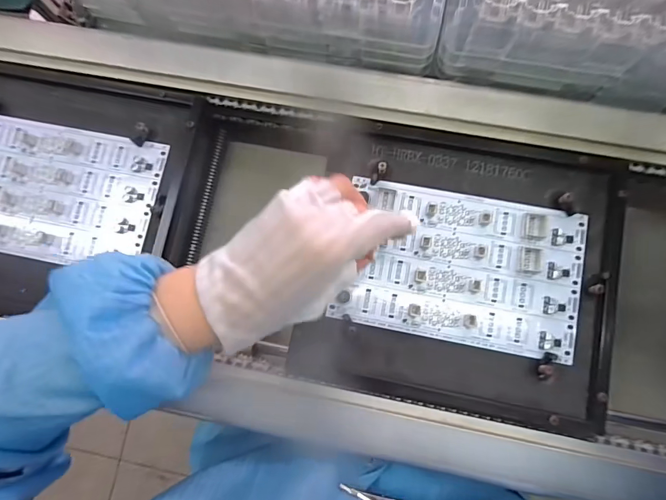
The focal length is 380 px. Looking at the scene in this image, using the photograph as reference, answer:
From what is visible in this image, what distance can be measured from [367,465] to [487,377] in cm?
13.6

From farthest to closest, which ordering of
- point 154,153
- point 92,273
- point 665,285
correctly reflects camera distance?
point 665,285 → point 154,153 → point 92,273

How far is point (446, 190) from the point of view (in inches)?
13.75

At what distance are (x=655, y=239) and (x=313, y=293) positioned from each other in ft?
1.388

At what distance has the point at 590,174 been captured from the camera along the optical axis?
13.24 inches

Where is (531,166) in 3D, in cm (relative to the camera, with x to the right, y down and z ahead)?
(17.9, -7.5, 34.5)

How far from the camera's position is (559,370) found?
31.5 centimetres

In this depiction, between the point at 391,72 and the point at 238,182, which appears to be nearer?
the point at 391,72

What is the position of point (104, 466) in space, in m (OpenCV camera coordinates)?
(-0.614, 0.581, 1.025)

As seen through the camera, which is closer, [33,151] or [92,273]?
[92,273]

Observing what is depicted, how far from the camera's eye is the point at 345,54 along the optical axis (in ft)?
1.171

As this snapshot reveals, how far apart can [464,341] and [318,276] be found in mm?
167

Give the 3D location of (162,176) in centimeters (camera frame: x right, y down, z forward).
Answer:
(-16.3, -7.0, 37.1)

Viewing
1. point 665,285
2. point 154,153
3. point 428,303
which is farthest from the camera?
point 665,285

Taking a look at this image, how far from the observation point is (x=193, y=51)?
38.3cm

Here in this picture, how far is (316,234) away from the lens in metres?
0.222

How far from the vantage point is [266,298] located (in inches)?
8.95

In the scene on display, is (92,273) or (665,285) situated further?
(665,285)

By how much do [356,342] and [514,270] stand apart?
0.152 meters

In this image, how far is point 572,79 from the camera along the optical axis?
330 mm

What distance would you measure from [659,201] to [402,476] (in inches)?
15.81

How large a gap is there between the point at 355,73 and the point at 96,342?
1.003ft

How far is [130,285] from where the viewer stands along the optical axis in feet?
0.752
